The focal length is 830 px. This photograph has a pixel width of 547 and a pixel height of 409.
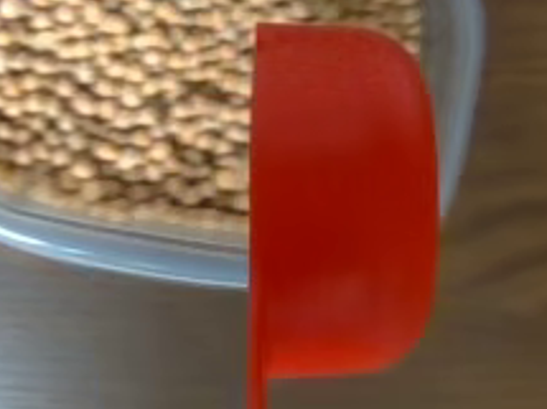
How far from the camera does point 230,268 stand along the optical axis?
24.4 centimetres

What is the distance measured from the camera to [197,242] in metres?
0.248

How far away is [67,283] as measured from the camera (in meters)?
0.301

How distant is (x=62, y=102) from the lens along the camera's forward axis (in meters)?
0.246

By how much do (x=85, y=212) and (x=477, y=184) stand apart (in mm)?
166

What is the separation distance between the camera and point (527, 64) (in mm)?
333

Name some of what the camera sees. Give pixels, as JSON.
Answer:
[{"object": "red scoop", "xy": [339, 201]}]

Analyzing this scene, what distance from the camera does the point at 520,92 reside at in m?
0.334

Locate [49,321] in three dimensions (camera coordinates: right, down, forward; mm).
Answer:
(-82, 43, 301)

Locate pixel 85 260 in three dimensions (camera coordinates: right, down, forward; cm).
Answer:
(-5.3, 1.6, 23.0)

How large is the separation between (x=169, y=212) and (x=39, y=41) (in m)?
0.064

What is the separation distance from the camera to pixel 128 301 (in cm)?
30.7

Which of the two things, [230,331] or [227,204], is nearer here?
[227,204]

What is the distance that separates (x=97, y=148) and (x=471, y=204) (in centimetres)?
16.0

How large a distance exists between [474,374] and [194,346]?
0.119m

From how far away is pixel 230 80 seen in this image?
0.867 ft
